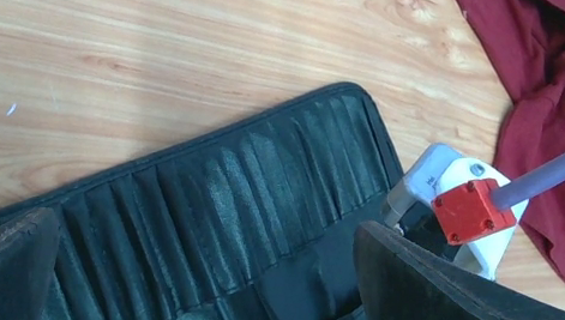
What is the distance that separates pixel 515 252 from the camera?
20.57 inches

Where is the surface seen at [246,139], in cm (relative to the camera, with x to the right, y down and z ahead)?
(-2.3, -1.3, 32.6)

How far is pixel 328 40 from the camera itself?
395mm

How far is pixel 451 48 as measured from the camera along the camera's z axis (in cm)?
49.8

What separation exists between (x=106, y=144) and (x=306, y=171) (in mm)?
137

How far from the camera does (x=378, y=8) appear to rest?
1.436 ft

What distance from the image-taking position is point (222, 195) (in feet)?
1.019

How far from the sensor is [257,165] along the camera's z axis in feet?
1.078

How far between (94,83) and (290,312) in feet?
0.610

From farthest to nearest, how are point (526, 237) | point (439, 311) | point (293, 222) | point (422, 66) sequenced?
point (526, 237) > point (422, 66) > point (293, 222) > point (439, 311)

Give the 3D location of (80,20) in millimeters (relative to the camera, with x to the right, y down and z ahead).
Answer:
(-111, -77, 273)

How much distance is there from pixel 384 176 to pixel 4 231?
1.059ft

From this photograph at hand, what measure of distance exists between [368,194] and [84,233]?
211 millimetres

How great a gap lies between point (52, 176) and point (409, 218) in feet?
0.565

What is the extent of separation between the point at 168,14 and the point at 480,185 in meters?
0.207

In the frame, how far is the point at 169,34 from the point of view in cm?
30.8

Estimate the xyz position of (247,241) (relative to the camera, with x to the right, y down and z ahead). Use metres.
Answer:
(-0.022, 0.050, 0.316)

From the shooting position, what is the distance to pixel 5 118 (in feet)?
0.789

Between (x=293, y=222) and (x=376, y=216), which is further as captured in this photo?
(x=376, y=216)

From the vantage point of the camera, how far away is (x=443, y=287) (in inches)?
3.92

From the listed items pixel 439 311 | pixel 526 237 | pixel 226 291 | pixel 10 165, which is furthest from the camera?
pixel 526 237

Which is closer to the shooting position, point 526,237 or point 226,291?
point 226,291
